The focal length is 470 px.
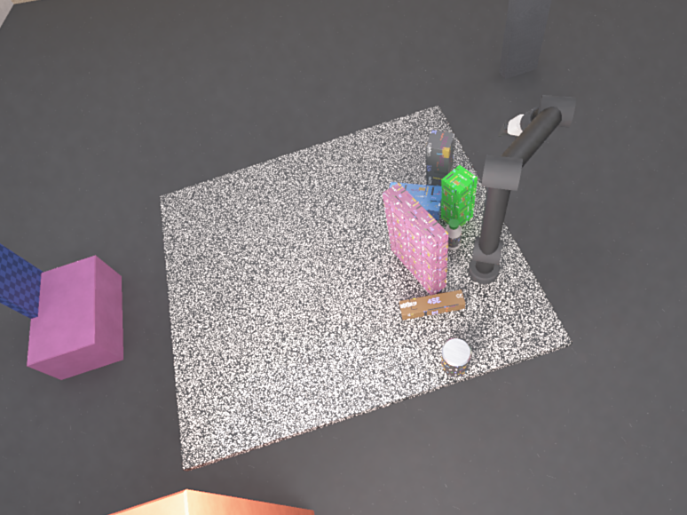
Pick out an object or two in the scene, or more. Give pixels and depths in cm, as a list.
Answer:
- can (455, 357): 118.4 cm
- box (432, 305): 134.1 cm
- bottle (454, 234): 138.8 cm

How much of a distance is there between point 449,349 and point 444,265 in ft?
0.746

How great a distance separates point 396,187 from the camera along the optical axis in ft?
4.084

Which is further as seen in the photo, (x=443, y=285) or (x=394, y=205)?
(x=443, y=285)

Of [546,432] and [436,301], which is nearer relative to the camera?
[436,301]

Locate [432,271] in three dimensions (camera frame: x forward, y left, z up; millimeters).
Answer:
(1265, -240, -37)

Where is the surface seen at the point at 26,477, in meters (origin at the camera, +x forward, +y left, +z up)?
(2.048, 1.365, -0.946)

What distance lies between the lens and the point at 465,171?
1.354 meters

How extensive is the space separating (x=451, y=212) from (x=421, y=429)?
92.4 centimetres

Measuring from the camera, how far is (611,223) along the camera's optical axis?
2174mm

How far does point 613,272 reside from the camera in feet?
6.748

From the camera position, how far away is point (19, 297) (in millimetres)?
2102

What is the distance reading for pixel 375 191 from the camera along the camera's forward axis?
1.622 metres

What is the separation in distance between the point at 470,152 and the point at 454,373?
1595 millimetres

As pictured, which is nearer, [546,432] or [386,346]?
[386,346]

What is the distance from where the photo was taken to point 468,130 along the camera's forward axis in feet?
8.507

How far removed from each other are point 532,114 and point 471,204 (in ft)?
1.088

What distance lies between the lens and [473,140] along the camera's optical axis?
255.3 centimetres
